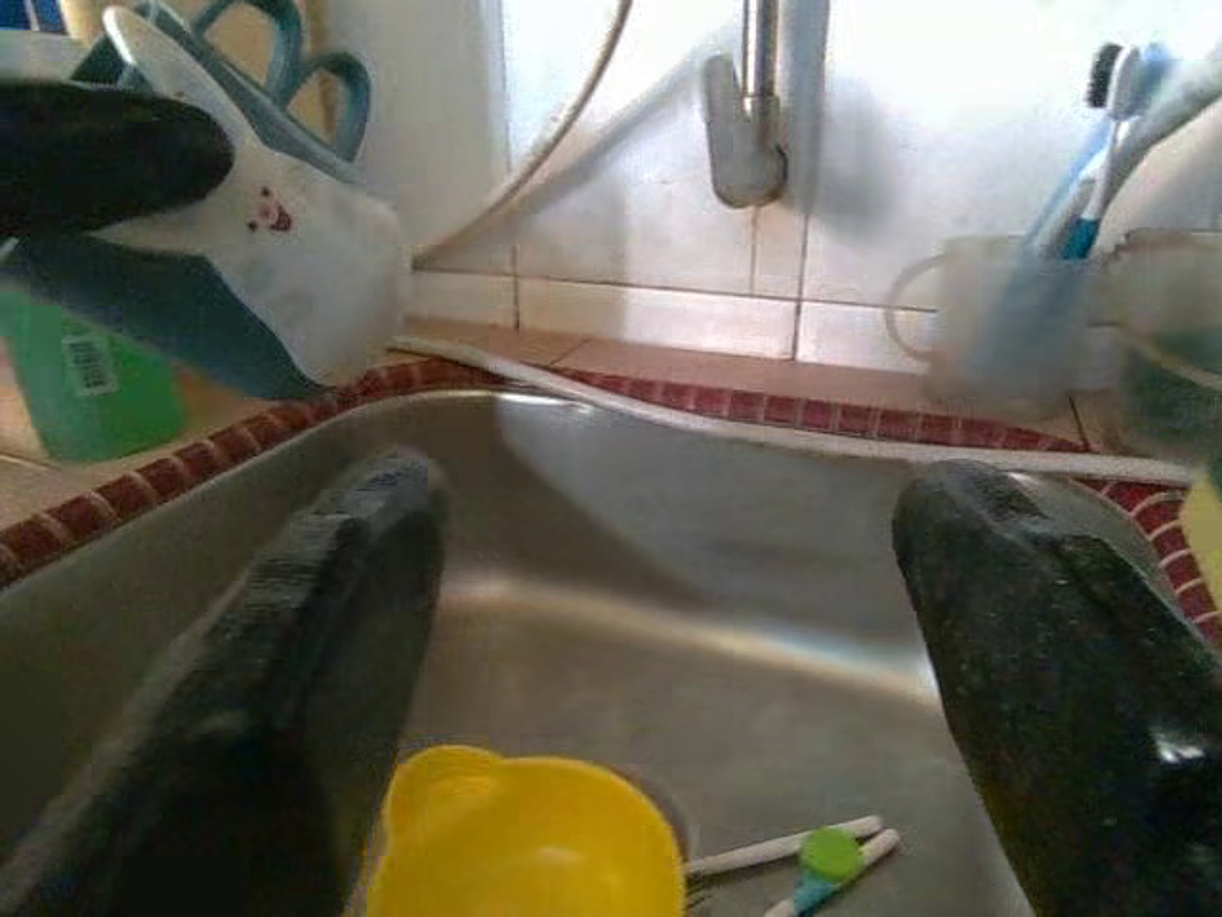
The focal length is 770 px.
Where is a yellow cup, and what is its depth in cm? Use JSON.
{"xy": [514, 860], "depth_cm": 28.7}
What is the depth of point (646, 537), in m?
0.447
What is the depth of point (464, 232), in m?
0.515
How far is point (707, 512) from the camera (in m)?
0.423
